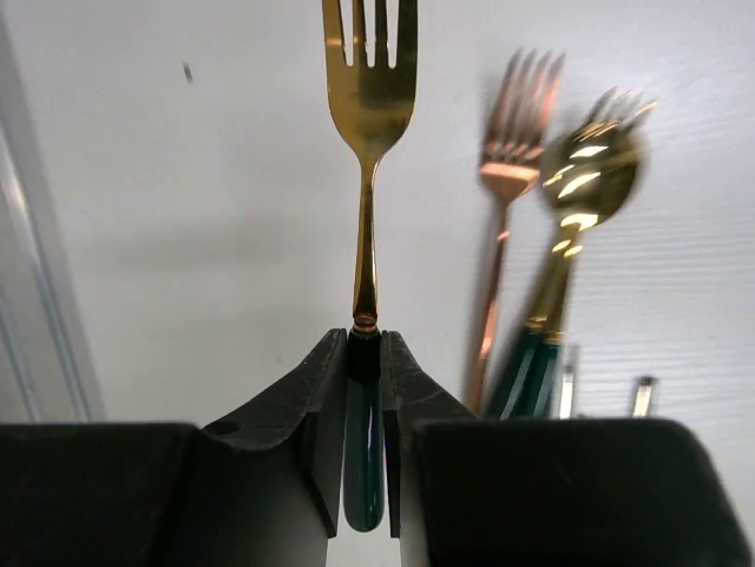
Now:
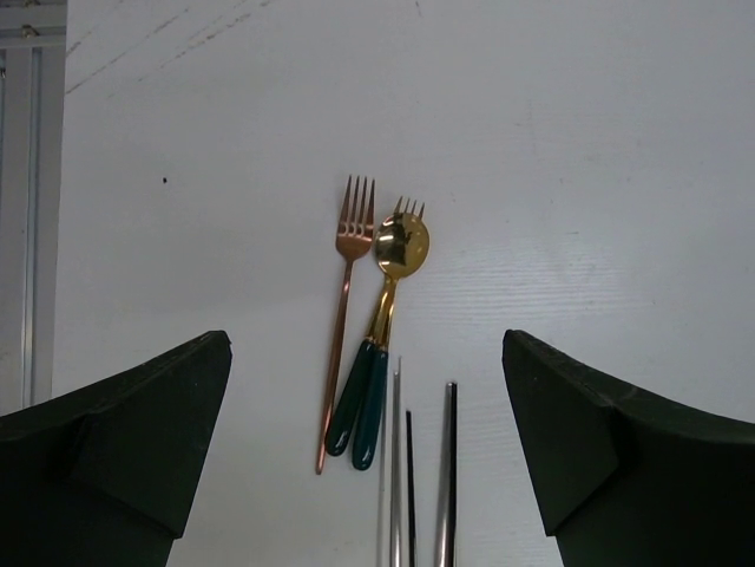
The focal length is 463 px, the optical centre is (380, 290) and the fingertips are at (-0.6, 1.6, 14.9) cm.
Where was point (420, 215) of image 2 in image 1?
[637, 122]
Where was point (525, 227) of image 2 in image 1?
out of view
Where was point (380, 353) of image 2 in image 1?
[547, 348]
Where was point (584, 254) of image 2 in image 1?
out of view
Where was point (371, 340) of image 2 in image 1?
[535, 330]
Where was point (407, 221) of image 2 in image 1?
[609, 136]
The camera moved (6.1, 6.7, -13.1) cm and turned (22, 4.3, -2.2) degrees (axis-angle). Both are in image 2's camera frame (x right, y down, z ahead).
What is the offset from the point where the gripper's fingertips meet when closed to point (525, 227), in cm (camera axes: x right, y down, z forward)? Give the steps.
Match in image 1: out of view, so can't triangulate
Depth ≈ 35.9 cm
Right of the camera = (x - centre x) * depth / focal length = (525 - 380) * 35.9 / 463 = 11.2 cm
Down from the camera = (y - centre y) * depth / focal length = (227 - 290) * 35.9 / 463 = -4.9 cm
Offset = (right, down, depth) - fingertips = (11.2, -4.9, 35.9) - (-0.6, 1.6, 14.9) = (11.8, -6.5, 21.0) cm
Would the fingertips close on that exact spot? no
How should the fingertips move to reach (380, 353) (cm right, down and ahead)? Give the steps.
Match in image 1: (547, 348)
Lens distortion: small
Without the rotation = (547, 348) rotated by (-22, -4.3, 2.2) degrees = (522, 551)
Shift in y = 551 - 353 = 198 px
Pixels from centre = 551 - 290 = 261 px
Depth = (focal length * move down - pixels from centre * move ahead) / shift = (463 * 6.7 - 261 * (-13.1)) / 198 = (3102.1 - (-3419.1)) / 198 = 6521.2 / 198 = 32.9 cm
Right of the camera = (x - centre x) * depth / focal length = (380 - 380) * 32.9 / 463 = 0.0 cm
Down from the camera = (y - centre y) * depth / focal length = (353 - 290) * 32.9 / 463 = 4.5 cm
Offset = (right, down, depth) - fingertips = (0.0, 4.5, 32.9) - (-0.6, 1.6, 14.9) = (0.6, 2.9, 18.0) cm
Would the fingertips close on that exact spot? no
